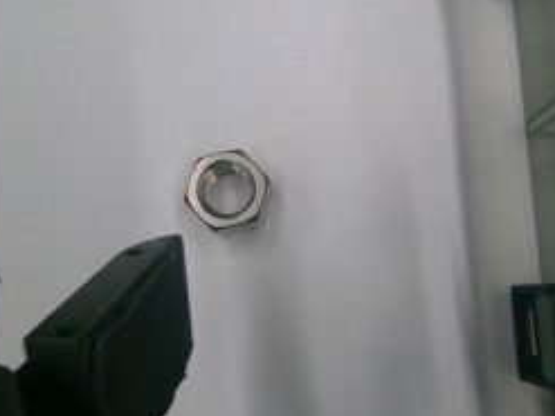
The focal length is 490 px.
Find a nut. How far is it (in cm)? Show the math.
Pixel: (223, 165)
Edge pixels: (187, 191), (268, 191)
Apparent size = 268 − 187 = 81 px
True size ≈ 2.1 cm
Depth = focal length × true size ÷ apparent size = 490 × 2.1 ÷ 81 = 12.7 cm
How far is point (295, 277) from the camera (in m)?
0.140
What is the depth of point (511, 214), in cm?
14.6
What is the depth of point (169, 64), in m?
0.144
